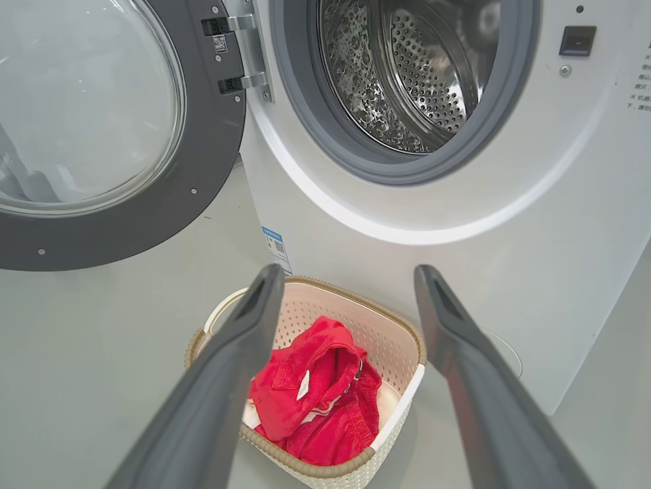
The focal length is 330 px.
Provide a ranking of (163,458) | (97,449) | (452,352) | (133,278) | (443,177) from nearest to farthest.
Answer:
(163,458)
(452,352)
(443,177)
(97,449)
(133,278)

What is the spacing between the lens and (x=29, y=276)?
90.6 cm

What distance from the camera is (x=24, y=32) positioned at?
0.298m

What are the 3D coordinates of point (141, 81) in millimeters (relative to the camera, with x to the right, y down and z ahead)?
(-203, -179, 364)

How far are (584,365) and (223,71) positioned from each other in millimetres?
704

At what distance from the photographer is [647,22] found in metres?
0.196

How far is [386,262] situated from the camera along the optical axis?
49.4cm

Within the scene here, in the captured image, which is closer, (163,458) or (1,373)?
(163,458)

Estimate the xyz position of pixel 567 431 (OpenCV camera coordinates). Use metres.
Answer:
(0.332, 0.257, 0.439)

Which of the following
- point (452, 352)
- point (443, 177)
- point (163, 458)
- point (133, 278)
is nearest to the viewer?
point (163, 458)

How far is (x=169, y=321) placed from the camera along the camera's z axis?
28.25 inches

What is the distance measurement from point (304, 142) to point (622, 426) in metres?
0.606

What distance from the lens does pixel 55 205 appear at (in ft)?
1.167

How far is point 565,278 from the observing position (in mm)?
321

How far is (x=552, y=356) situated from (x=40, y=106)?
612 millimetres

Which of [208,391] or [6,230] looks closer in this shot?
[208,391]

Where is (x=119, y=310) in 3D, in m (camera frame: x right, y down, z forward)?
(-0.472, 0.151, 0.767)

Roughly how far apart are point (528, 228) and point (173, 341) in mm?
646

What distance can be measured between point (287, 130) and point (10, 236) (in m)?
0.379

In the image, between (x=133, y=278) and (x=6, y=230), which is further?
(x=133, y=278)

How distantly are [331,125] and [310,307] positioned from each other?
0.291 metres

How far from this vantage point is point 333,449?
0.405 m

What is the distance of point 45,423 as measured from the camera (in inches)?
21.64
